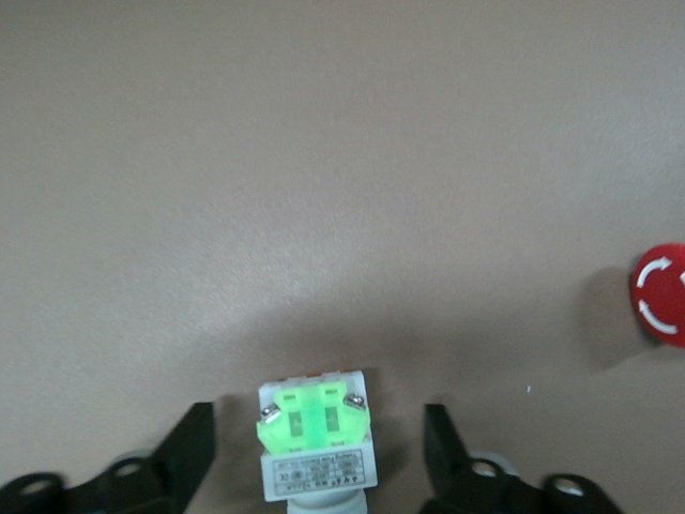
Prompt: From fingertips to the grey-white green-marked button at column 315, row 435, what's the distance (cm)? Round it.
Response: Around 3cm, I'd say.

